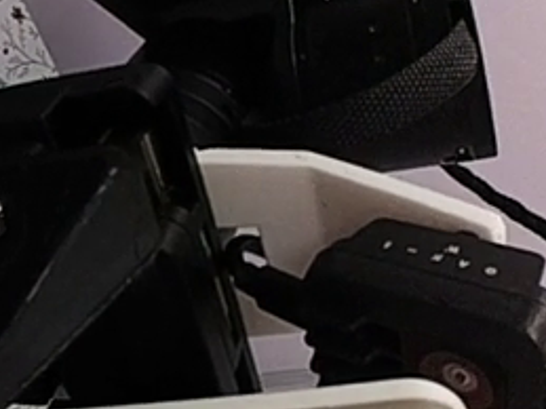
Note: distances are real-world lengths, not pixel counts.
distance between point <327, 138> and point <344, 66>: 2.1 centimetres
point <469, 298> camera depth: 11.7 centimetres
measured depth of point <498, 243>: 12.8 centimetres
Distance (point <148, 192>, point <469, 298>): 5.8 centimetres
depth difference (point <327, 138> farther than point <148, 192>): 7.7 centimetres
